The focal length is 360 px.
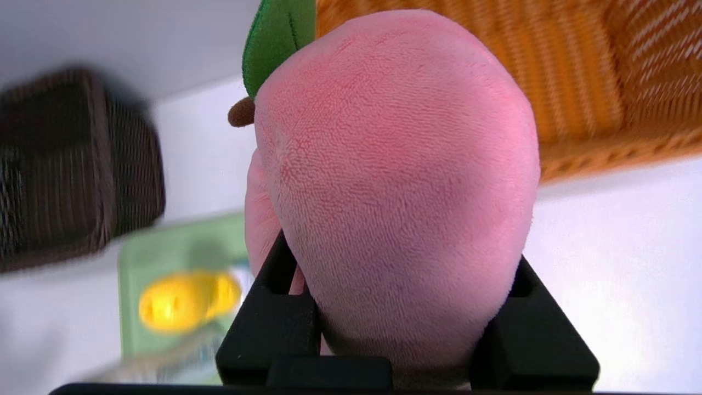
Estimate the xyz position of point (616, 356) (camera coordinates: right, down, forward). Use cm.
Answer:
(21.5, 12.9, 28.8)

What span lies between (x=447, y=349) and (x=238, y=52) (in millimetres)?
384

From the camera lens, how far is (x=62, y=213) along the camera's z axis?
0.466 m

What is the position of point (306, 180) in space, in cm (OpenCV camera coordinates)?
(-0.9, -0.4, 6.5)

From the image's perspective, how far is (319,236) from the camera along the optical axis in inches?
2.63

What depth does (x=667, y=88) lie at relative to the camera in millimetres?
258

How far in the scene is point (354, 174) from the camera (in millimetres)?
63

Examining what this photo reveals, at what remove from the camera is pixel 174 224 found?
42.2 cm

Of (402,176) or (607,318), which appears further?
(607,318)

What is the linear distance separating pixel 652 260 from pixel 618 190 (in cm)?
6.2

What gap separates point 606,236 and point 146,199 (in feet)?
1.505

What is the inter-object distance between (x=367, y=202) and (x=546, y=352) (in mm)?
43

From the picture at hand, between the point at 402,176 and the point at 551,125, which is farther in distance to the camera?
the point at 551,125

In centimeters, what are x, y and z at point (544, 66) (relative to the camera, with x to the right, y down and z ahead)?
(17.2, -12.0, 31.9)

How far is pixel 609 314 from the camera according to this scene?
0.962 feet

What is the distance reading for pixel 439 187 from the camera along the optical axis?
0.061m

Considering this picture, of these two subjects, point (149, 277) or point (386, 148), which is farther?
point (149, 277)

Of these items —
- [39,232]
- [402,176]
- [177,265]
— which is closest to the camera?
[402,176]

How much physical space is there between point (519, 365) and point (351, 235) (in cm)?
3.7

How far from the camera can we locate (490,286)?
68 mm

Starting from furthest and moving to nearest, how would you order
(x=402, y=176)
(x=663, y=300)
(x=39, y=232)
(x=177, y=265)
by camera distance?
(x=39, y=232), (x=177, y=265), (x=663, y=300), (x=402, y=176)

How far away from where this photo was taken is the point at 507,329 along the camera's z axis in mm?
69

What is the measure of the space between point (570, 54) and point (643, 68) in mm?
57
